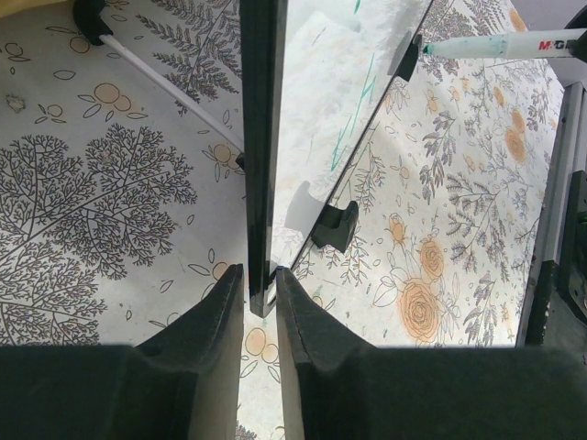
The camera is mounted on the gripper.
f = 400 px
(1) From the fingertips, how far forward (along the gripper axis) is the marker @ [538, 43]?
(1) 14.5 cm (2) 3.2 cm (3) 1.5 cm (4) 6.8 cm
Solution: (4) 6.8 cm
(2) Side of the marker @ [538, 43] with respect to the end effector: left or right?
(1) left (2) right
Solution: (2) right
